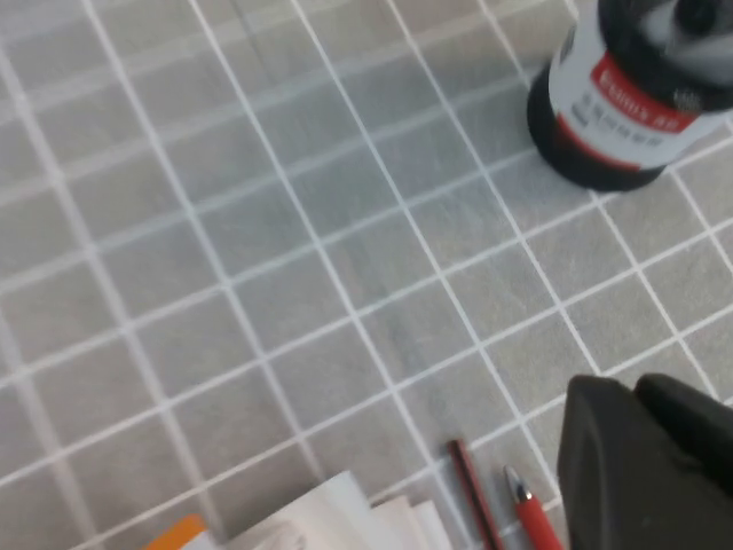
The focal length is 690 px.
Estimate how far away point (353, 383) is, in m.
0.322
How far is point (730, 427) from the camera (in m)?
0.093
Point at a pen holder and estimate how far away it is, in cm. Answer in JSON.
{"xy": [614, 111], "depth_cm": 30.7}
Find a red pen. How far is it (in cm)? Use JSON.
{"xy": [530, 512], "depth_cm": 30.9}
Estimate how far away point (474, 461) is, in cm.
32.0
